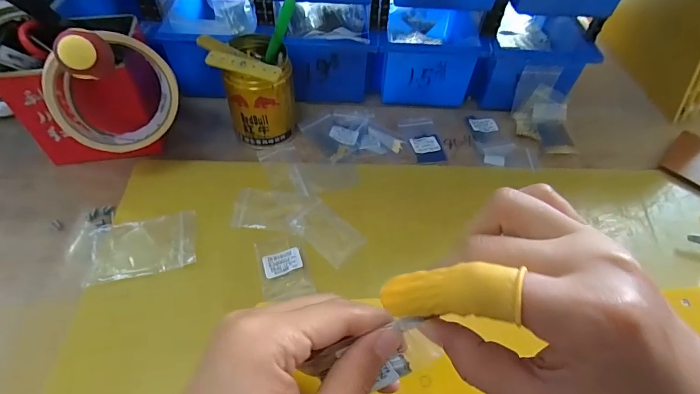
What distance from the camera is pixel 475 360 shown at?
163 mm

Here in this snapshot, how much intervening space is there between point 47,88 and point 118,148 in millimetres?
62

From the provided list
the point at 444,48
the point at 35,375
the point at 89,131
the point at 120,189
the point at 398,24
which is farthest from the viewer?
the point at 398,24

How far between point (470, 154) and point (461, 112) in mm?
65

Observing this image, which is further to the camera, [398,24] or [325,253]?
[398,24]

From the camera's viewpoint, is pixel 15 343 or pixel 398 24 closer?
pixel 15 343

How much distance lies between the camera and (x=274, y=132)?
1.280 feet

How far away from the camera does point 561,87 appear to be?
441 millimetres

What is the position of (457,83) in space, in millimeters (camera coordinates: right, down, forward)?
(117, -124, 431)

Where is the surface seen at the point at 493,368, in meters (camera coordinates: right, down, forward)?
(0.057, 0.069, 0.159)

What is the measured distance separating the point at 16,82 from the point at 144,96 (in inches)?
3.51

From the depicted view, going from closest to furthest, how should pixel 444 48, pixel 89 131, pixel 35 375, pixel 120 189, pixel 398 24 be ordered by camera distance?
pixel 35 375, pixel 89 131, pixel 120 189, pixel 444 48, pixel 398 24

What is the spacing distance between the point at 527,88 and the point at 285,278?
327 millimetres

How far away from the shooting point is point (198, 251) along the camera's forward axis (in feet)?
1.052

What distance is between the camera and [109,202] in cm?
35.4

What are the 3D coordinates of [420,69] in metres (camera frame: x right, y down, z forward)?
(0.075, -0.135, 0.420)

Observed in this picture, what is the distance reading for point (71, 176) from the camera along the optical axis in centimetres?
37.8

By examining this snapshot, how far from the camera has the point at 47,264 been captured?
1.044 ft

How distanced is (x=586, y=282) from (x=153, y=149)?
1.281 feet

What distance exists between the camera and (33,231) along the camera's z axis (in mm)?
337

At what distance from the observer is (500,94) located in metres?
0.441

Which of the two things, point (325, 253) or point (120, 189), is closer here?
point (325, 253)

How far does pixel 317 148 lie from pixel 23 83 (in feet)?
0.807
